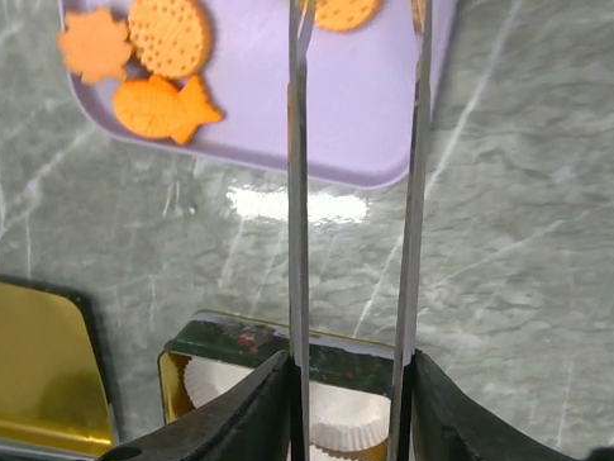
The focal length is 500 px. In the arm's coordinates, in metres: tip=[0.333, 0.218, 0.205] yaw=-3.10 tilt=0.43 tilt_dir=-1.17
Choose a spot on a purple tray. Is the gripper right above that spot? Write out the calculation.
Purple tray: at (363, 69)
Spot straight below the gripper: (412, 195)
Offset right in the image ≈ -0.030 m
Offset up in the image ≈ 0.073 m
Image right, in the arm's axes = (cos(yaw), sin(yaw)) = (cos(-3.10), sin(-3.10)) = (-0.999, -0.042)
Image up, in the arm's axes = (-sin(yaw), cos(yaw)) = (0.042, -0.999)
Move = offset right × image right + offset up × image up = -0.030 × (-0.999, -0.042) + 0.073 × (0.042, -0.999) = (0.033, -0.072) m
New position = tip + move = (0.333, 0.218) + (0.033, -0.072) = (0.366, 0.146) m
Length of the move = √(0.033² + (-0.072)²) = 0.079 m
Lined up (within 0.02 m)? 0.079 ≥ 0.02, so no
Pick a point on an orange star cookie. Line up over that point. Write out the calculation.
Orange star cookie: at (94, 44)
Spot straight below the gripper: (412, 195)
Offset right in the image ≈ -0.183 m
Offset up in the image ≈ 0.088 m
Image right, in the arm's axes = (cos(yaw), sin(yaw)) = (cos(-3.10), sin(-3.10)) = (-0.999, -0.042)
Image up, in the arm's axes = (-sin(yaw), cos(yaw)) = (0.042, -0.999)
Move = offset right × image right + offset up × image up = -0.183 × (-0.999, -0.042) + 0.088 × (0.042, -0.999) = (0.187, -0.080) m
New position = tip + move = (0.333, 0.218) + (0.187, -0.080) = (0.520, 0.138) m
Length of the move = √(0.187² + (-0.080)²) = 0.203 m
Lined up to begin with (within 0.02 m)? 0.203 ≥ 0.02, so no
